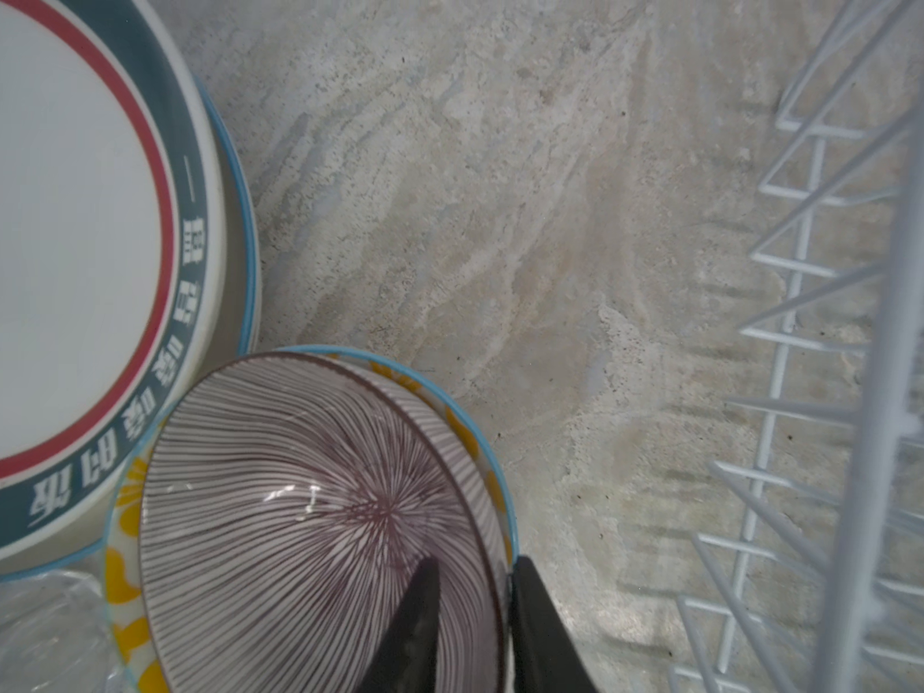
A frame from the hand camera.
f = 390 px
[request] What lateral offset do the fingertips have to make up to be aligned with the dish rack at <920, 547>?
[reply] 20.3 cm right, more or less.
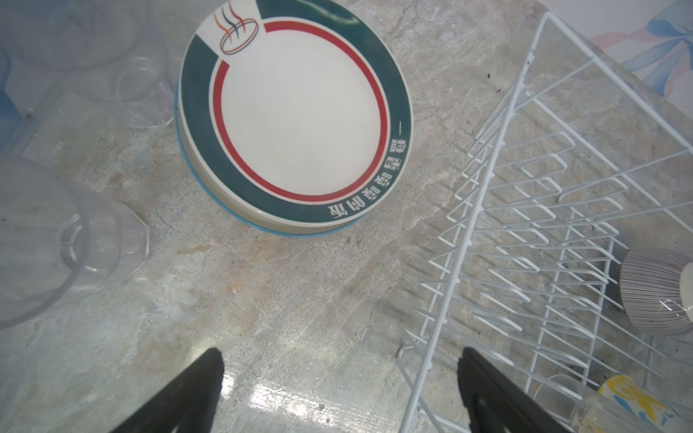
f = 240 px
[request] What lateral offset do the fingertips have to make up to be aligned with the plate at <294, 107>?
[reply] 4.0 cm left, more or less.
